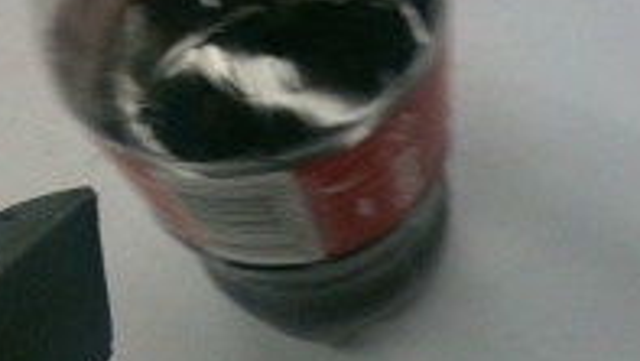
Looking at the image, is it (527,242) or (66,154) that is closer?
(527,242)

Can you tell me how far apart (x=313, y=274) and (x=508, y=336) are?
0.063 metres

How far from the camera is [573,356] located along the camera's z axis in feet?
0.554

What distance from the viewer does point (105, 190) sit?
0.215 m

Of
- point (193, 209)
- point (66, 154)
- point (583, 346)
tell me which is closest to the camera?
point (193, 209)

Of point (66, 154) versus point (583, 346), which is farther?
point (66, 154)

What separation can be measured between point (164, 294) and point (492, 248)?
0.293 feet

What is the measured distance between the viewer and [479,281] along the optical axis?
0.182 m

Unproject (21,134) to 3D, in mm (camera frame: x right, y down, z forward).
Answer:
(-94, -14, 230)

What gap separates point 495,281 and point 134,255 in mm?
100

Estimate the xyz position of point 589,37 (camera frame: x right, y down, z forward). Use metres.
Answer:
(0.084, -0.044, 0.212)

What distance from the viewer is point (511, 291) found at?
0.589 ft

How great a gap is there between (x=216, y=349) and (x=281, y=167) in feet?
0.294

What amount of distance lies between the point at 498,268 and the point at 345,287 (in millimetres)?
54

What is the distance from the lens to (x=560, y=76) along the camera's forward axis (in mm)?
208

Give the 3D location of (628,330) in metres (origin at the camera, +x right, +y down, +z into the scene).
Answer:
(0.076, 0.037, 0.170)

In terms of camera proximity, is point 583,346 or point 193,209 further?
point 583,346

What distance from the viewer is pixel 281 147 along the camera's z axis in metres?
0.112

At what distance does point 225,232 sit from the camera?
12.7cm

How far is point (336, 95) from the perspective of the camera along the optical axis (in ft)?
0.370

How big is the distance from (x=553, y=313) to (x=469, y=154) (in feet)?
0.167

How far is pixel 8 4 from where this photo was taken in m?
0.260

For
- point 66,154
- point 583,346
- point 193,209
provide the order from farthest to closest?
point 66,154 → point 583,346 → point 193,209
